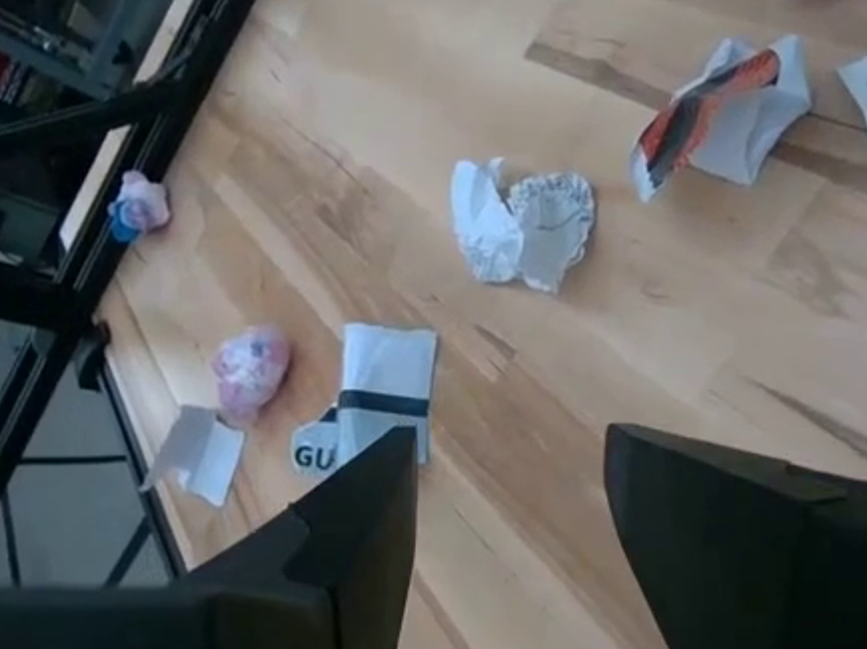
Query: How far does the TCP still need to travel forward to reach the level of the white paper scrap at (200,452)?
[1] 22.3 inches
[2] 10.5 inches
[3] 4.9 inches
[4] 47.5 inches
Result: 2
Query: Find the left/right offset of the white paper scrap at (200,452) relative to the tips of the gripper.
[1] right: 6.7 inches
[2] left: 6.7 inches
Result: 2
